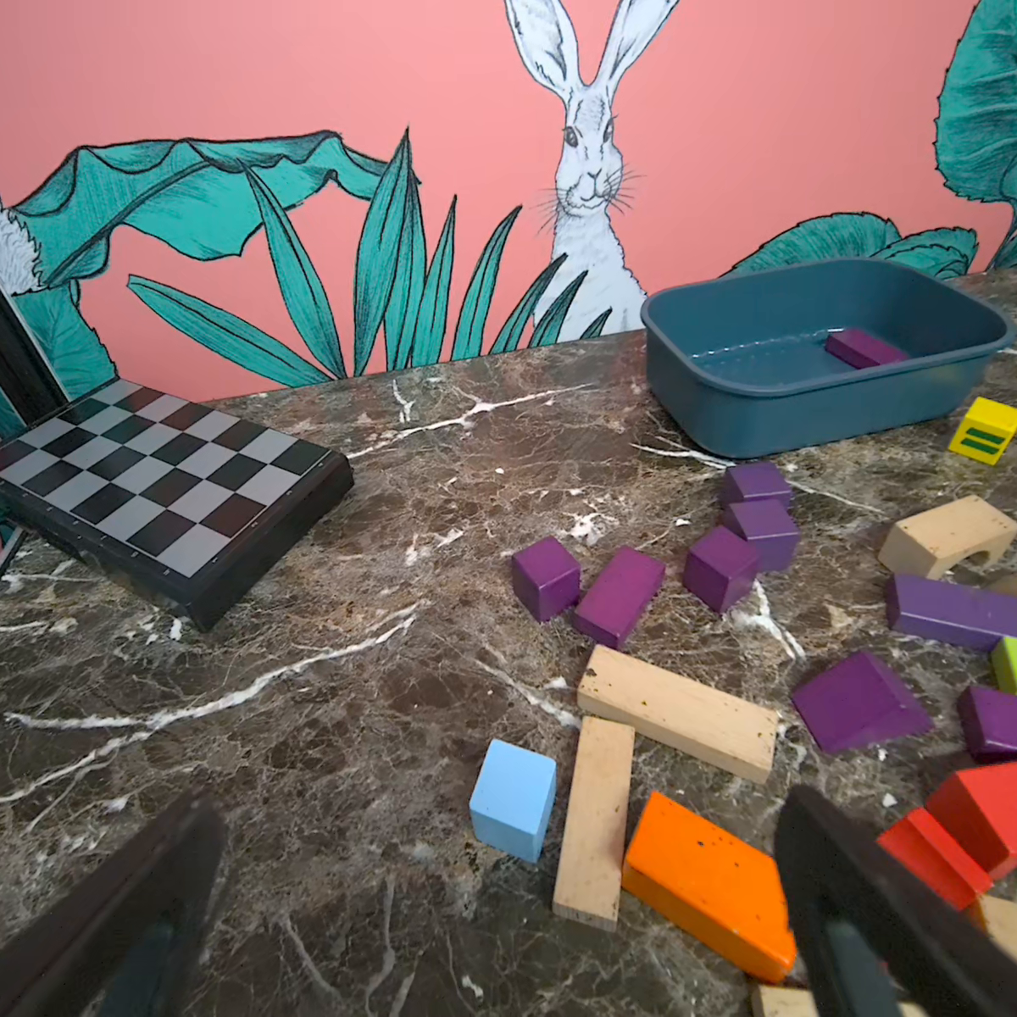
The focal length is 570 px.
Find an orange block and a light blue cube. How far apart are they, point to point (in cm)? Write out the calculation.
Orange block: pixel (691, 870), depth ≈ 20.8 cm
Light blue cube: pixel (511, 803), depth ≈ 22.9 cm
Gap in the image plane ≈ 6.7 cm
Depth gap = 22.9 - 20.8 = 2.1 cm
Total distance = √(gap in the image plane² + depth gap²) = √(6.7² + 2.1²) = 7.0 cm
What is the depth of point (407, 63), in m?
0.455
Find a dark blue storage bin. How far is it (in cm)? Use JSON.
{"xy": [793, 411], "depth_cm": 38.7}
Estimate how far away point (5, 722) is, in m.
0.307
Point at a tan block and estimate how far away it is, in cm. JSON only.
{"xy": [958, 531], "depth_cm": 31.7}
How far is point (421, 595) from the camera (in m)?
0.349
